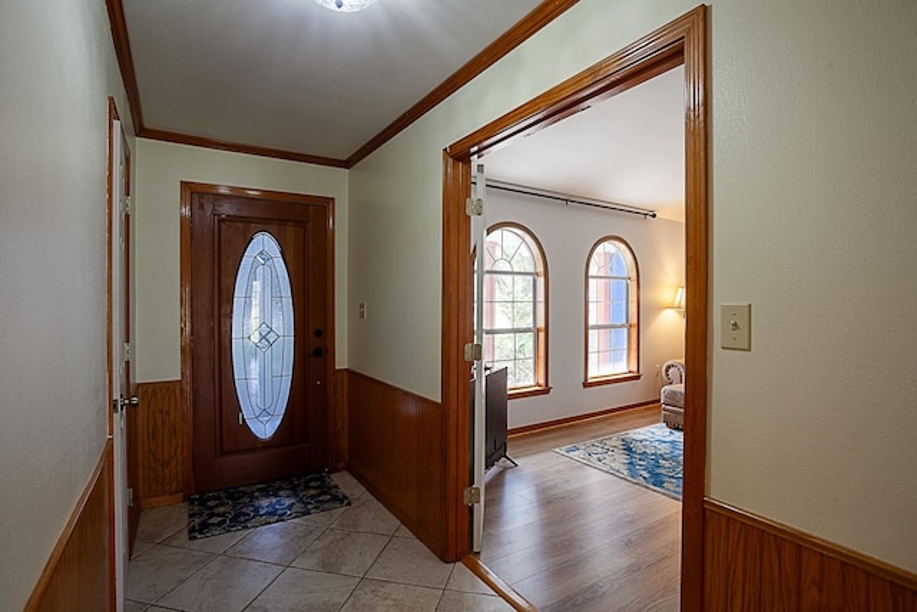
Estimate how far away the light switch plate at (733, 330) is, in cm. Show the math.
Opposite edges: (735, 304), (735, 350)
Actual size ≈ 11.7 cm
Apparent size = 350 - 304 = 46 px
Focal length ≈ 480 px
Depth = focal length · actual size / apparent size = 480 · 11.7 / 46 = 122.1 cm
